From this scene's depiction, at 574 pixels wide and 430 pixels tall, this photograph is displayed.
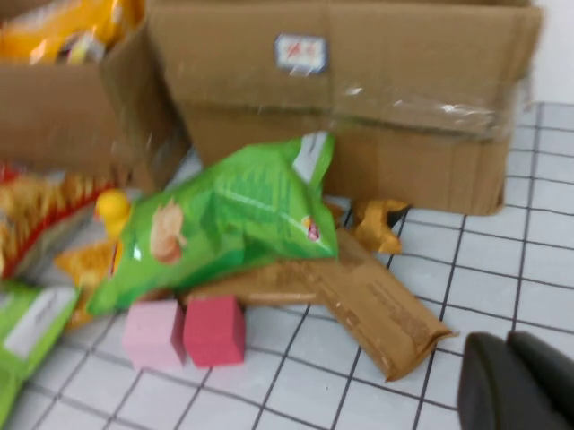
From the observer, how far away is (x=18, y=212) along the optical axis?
0.446 metres

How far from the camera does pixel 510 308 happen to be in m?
0.399

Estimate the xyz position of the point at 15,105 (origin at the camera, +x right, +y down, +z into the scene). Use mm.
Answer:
(-230, -105, 469)

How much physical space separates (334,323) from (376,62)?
0.189 metres

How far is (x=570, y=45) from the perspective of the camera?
0.521 meters

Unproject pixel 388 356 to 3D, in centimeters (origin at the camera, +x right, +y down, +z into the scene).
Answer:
(6.9, 8.6, 36.3)

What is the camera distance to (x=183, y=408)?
376 millimetres

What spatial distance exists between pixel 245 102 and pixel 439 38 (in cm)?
16.4

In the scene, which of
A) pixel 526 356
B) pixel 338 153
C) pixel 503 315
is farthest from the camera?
pixel 338 153

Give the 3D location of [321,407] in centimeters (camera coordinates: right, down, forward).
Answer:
(2.4, 12.0, 36.5)

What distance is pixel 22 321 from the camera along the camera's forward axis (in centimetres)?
38.7

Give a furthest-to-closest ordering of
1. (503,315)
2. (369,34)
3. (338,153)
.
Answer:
(338,153), (503,315), (369,34)

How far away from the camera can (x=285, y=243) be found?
35.9cm

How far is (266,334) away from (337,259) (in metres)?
0.078

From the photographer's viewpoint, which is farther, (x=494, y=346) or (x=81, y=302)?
(x=81, y=302)

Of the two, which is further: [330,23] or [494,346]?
[330,23]

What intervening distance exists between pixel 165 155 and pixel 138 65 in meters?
0.091

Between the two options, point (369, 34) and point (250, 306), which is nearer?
point (369, 34)

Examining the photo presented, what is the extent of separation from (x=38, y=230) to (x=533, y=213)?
0.417 metres

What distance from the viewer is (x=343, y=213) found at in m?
0.484

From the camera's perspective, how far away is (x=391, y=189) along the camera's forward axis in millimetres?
463

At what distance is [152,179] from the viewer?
0.511 meters

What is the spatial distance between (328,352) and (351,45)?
21.2cm
